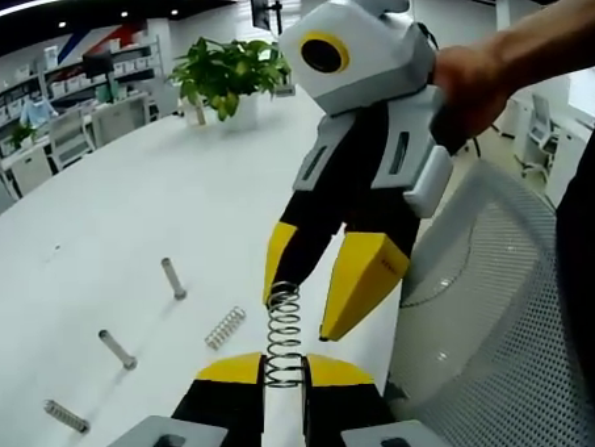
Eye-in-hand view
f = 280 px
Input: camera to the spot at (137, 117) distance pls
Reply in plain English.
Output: Looks like 158.7 cm.
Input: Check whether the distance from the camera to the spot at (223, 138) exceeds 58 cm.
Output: Yes
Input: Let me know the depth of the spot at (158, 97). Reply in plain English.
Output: Roughly 178.2 cm from the viewpoint.
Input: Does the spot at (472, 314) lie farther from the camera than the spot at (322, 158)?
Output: Yes
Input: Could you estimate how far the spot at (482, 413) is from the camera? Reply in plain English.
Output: That's 14.6 cm.
